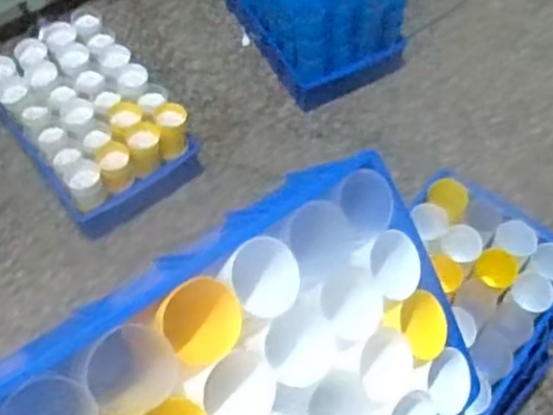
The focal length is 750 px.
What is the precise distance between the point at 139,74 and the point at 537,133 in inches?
33.32

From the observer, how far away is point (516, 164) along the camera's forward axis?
59.13 inches

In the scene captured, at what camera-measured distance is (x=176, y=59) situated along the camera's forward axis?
1647 mm

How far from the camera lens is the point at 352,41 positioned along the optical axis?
1.441 metres

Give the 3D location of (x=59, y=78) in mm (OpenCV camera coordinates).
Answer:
(-416, -250, 1453)

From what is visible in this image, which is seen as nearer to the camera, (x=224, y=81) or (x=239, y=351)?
(x=239, y=351)

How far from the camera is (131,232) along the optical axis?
4.656ft

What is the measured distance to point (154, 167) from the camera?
4.564 feet

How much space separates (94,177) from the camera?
136.1 cm

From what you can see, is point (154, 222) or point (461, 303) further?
point (154, 222)

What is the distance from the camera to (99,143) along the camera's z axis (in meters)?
1.377

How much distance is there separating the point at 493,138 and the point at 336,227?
1057mm

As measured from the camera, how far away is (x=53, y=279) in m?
1.396

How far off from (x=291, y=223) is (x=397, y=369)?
163mm

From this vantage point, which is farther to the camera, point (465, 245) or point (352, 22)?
point (352, 22)

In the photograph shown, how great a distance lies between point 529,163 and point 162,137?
0.733 metres

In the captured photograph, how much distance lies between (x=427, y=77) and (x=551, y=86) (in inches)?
11.50

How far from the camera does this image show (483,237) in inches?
44.84

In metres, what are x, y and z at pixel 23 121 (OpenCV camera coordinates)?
(-0.469, -0.161, 1.409)

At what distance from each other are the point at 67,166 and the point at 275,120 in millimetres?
440

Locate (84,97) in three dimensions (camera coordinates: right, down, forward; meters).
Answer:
(-0.366, -0.211, 1.441)

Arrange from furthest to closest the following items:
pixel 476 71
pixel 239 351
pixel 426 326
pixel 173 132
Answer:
pixel 476 71
pixel 173 132
pixel 426 326
pixel 239 351

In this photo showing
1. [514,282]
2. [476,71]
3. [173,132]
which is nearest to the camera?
[514,282]
